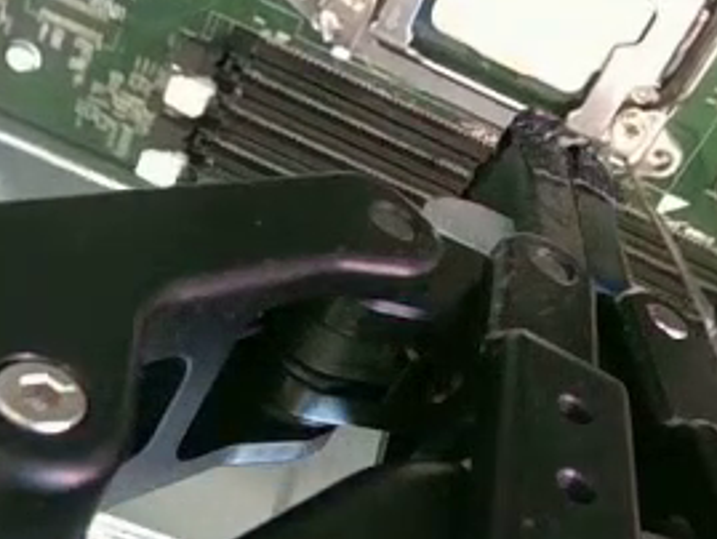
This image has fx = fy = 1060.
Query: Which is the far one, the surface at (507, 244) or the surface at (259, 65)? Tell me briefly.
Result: That would be the surface at (259, 65).
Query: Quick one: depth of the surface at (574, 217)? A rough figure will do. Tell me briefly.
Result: 14 cm.
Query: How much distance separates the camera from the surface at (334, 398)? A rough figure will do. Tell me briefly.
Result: Approximately 11 cm.
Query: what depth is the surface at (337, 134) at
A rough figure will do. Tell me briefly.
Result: 25 cm or so.
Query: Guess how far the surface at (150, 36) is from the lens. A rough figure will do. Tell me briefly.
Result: Its depth is about 25 cm.
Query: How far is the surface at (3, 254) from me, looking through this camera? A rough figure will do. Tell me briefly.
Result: 8 cm or so.
